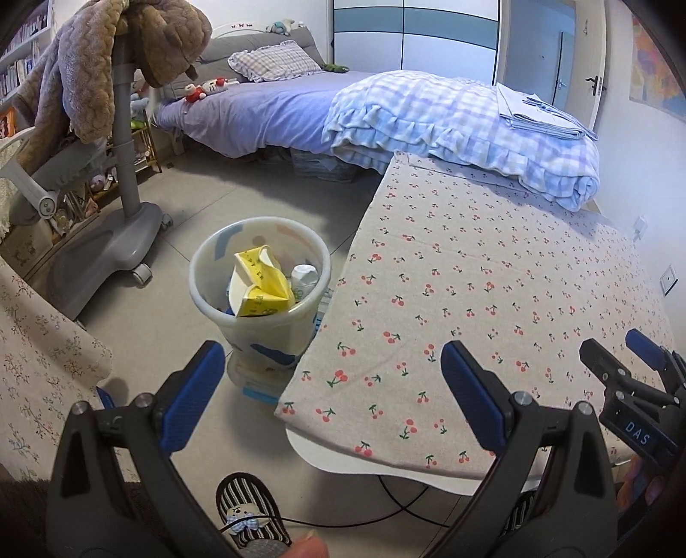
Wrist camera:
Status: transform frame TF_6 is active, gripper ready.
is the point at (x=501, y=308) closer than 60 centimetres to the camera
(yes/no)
Yes
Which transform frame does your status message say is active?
TF_6
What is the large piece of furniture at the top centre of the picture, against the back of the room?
It is a bed.
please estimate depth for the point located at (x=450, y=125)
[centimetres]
Approximately 46.9 centimetres
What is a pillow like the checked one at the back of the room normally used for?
Resting your head on
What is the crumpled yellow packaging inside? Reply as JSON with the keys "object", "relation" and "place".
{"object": "crumpled yellow packaging", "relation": "in", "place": "white bin"}
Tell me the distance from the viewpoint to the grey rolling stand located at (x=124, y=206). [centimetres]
Approximately 71.6 centimetres
